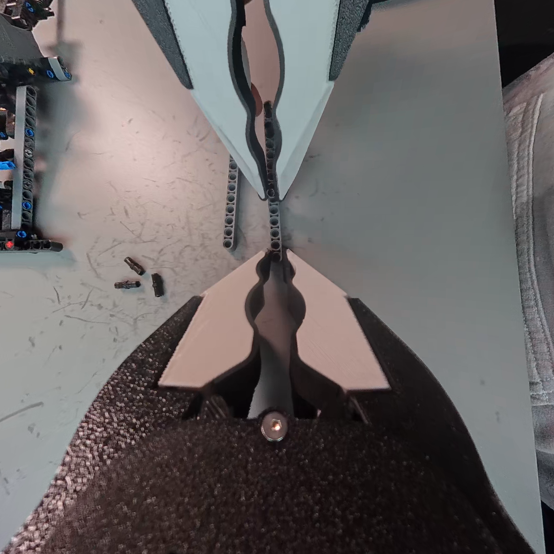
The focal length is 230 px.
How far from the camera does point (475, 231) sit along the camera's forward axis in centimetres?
14.3

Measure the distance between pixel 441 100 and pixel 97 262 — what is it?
26.7 centimetres

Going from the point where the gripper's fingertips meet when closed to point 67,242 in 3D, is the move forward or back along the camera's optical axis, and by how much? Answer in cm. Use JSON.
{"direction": "forward", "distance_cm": 2.2}

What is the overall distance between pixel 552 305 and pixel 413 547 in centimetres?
15.1

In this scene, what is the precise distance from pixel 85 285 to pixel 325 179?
0.19 meters

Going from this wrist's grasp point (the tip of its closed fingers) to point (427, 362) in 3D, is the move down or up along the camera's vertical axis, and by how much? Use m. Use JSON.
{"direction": "down", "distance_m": 0.064}

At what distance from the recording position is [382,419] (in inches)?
2.24

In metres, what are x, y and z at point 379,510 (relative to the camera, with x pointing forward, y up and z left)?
(0.041, -0.041, -0.018)

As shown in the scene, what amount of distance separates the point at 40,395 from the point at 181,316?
15.7 centimetres

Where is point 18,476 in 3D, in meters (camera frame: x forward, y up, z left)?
(0.149, -0.128, 0.166)

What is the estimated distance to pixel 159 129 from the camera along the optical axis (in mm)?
183

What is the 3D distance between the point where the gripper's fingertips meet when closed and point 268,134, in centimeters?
8.8

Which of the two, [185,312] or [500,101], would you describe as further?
[500,101]

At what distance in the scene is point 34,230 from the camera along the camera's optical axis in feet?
0.59

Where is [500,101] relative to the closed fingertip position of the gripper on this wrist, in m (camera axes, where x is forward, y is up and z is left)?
(0.002, 0.102, -0.148)

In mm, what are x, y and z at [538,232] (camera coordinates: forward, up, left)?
(128, 24, -144)

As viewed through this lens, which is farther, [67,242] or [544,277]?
[67,242]

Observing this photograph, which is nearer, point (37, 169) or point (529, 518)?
point (529, 518)

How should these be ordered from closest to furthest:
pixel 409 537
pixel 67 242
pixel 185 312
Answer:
pixel 409 537 → pixel 185 312 → pixel 67 242

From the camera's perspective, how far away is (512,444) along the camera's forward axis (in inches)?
4.83

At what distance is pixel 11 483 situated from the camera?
0.15m

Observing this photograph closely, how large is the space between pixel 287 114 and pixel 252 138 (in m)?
0.02

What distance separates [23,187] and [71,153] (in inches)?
1.68

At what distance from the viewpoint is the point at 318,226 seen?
0.16m

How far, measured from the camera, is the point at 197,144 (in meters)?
0.18

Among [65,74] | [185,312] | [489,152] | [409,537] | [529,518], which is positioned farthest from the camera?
[65,74]

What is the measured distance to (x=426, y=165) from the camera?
0.504 feet
